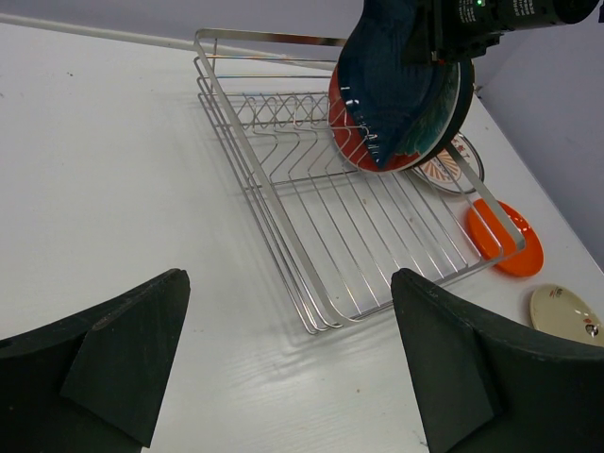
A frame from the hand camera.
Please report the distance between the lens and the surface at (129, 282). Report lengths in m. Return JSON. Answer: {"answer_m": 0.367}
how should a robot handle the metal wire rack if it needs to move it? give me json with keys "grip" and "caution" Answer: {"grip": "hold it by the outer frame", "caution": "take any dishes out first and keep it level"}
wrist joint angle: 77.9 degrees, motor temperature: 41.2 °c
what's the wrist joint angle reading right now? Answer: the wrist joint angle is 77.9 degrees.
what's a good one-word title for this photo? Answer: dishes
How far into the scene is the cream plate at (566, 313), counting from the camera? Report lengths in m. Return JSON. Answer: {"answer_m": 0.580}
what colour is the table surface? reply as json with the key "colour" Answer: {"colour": "white"}
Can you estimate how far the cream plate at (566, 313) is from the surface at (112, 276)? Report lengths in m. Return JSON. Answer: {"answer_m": 0.650}
